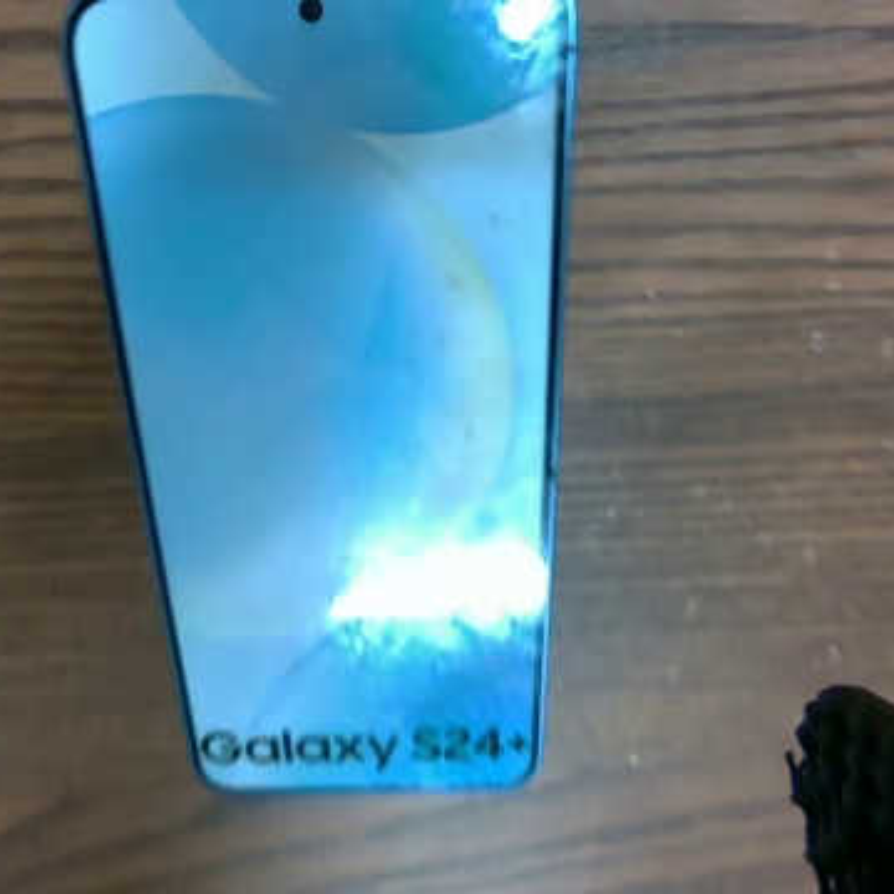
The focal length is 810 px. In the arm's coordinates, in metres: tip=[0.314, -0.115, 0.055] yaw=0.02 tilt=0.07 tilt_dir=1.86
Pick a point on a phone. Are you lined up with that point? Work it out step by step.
Phone: at (326, 373)
Going straight down, the gripper lands at: (368, 515)
Gap right in the picture ≈ -0.007 m
Gap up in the picture ≈ 0.026 m
Picture right, in the arm's axes = (cos(yaw), sin(yaw)) = (cos(0.02), sin(0.02)) = (1.000, 0.020)
Picture up, in the arm's axes = (-sin(yaw), cos(yaw)) = (-0.020, 1.000)
Move = gap right × picture right + gap up × picture up = -0.007 × (1.000, 0.020) + 0.026 × (-0.020, 1.000) = (-0.008, 0.026) m
New position = tip + move = (0.314, -0.115) + (-0.008, 0.026) = (0.306, -0.089) m
Distance to move = √((-0.008)² + 0.026²) = 0.027 m
Lined up (within 0.02 m)? 0.027 ≥ 0.02, so no
